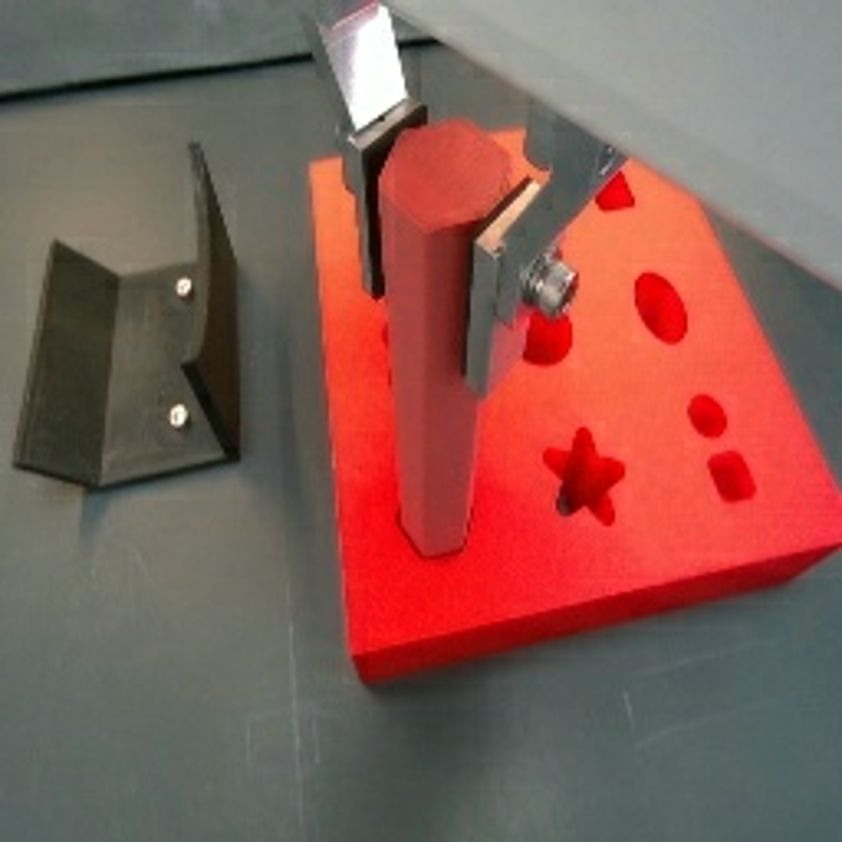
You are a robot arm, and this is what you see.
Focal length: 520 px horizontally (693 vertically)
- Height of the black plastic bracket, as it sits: 2.6 inches
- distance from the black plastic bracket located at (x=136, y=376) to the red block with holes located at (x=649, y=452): 11.4 inches
